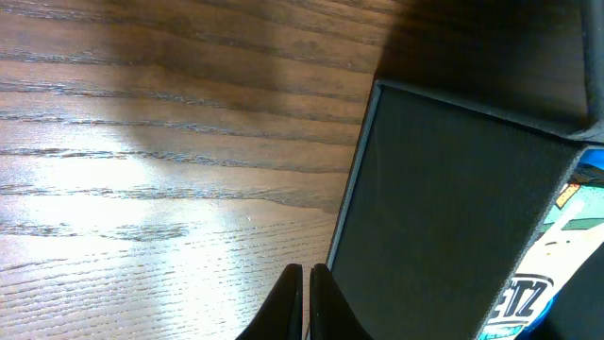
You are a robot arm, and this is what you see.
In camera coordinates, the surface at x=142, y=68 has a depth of 10cm.
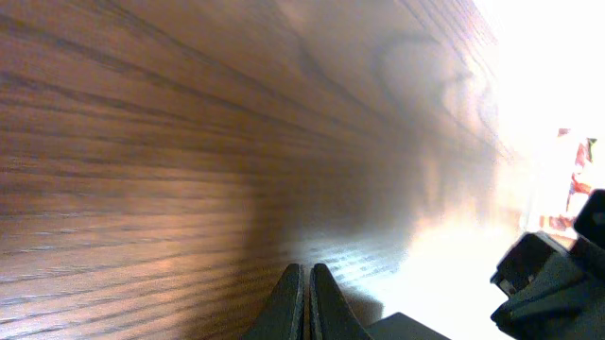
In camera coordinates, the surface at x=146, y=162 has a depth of 11cm.
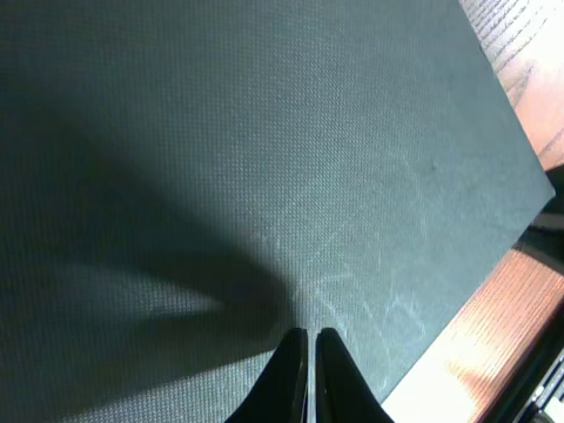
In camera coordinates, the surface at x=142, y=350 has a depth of 9cm.
